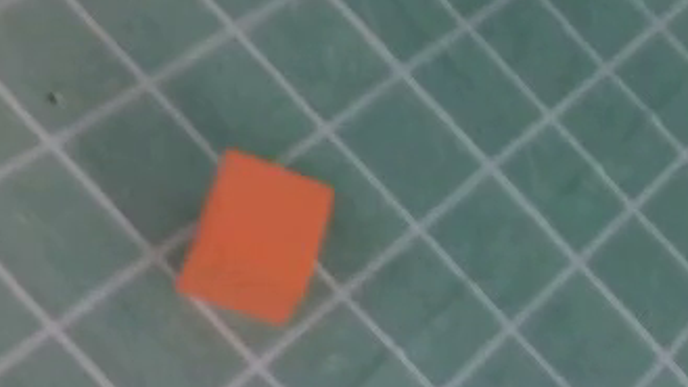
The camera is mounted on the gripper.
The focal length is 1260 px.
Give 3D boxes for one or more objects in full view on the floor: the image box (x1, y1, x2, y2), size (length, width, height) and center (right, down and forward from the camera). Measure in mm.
- orange block: [176, 151, 332, 324], [37, 37, 38], [-30, 17, 414] mm

